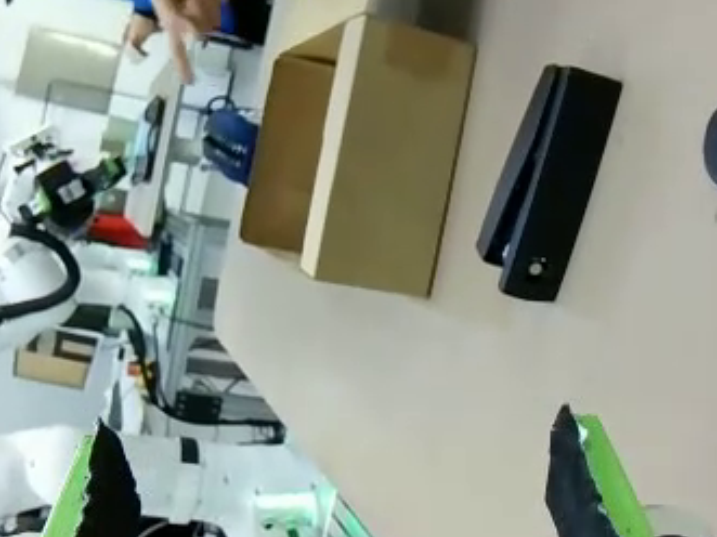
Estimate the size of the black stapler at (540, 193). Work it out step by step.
Real size ~ 12.1 cm
Edges: (509, 295), (579, 70)
Size in pixels = sqrt((579 - 509)**2 + (295 - 70)**2) = 236 px
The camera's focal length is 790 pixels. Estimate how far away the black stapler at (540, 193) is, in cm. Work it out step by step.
Depth = focal length * real size / size in pixels = 790 * 12.1 / 236 = 40.5 cm
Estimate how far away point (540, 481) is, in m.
0.38
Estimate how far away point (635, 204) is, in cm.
35.5
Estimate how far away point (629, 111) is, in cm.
37.1
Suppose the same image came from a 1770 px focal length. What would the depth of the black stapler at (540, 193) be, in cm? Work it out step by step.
Depth = focal length * real size / size in pixels = 1770 * 12.1 / 236 = 90.8 cm
